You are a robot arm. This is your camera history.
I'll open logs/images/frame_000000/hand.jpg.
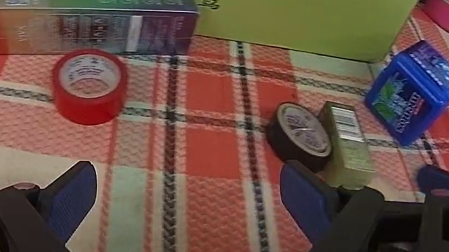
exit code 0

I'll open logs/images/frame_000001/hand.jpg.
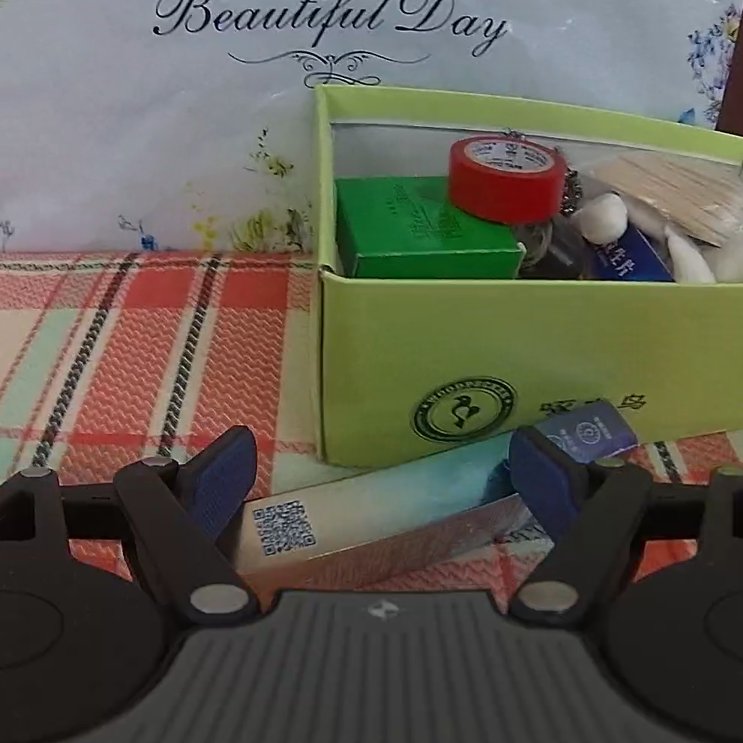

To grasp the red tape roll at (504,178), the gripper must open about 5 cm.
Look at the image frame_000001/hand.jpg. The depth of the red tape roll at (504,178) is 20 cm.
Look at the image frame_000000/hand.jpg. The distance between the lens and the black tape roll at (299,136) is 23 cm.
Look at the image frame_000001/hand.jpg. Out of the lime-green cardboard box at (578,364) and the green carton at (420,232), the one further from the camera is the green carton.
